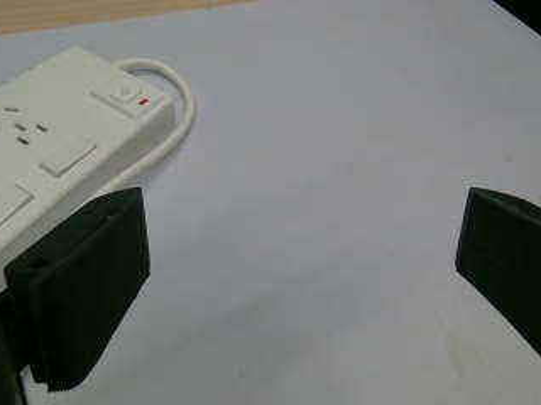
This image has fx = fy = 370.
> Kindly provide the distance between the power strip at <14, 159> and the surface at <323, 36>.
11 inches
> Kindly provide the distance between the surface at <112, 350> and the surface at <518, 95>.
17 inches
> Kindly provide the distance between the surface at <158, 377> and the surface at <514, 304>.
6 inches
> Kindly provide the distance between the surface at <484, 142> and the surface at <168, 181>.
11 inches
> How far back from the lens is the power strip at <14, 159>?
8 inches
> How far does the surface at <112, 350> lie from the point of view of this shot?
7 inches
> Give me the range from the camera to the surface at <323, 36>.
14 inches
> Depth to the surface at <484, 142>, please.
12 inches
